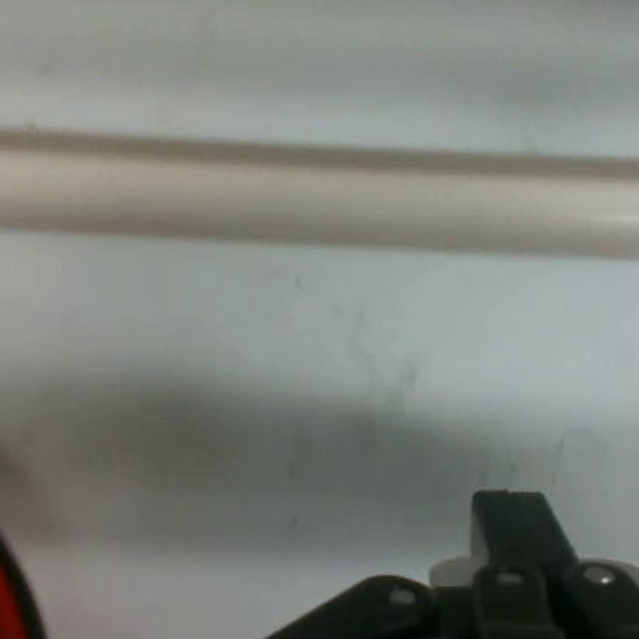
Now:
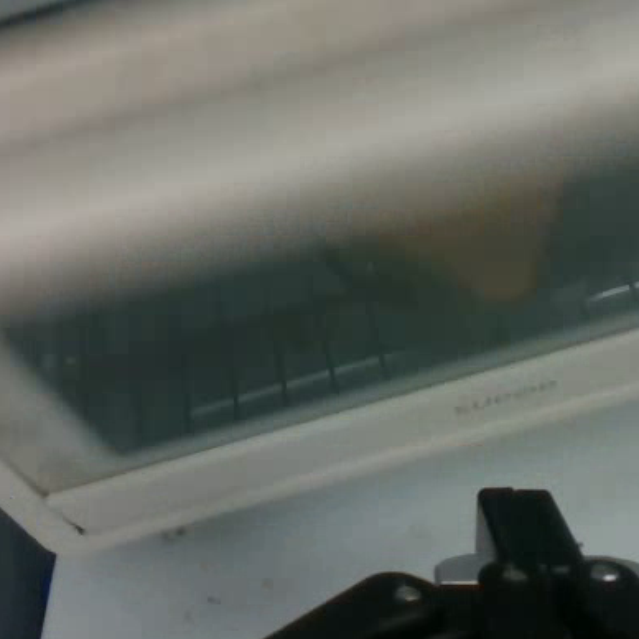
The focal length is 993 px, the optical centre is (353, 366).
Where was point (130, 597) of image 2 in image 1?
out of view
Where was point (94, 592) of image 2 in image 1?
out of view
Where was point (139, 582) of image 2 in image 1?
out of view
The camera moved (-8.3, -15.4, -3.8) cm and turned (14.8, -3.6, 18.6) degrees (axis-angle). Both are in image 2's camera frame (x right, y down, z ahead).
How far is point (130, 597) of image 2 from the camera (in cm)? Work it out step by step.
Same point in image 1: out of view, so can't triangulate
Estimated depth ≈ 48.0 cm
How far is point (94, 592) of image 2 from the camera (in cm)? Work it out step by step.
Same point in image 1: out of view, so can't triangulate
Estimated depth ≈ 48.6 cm
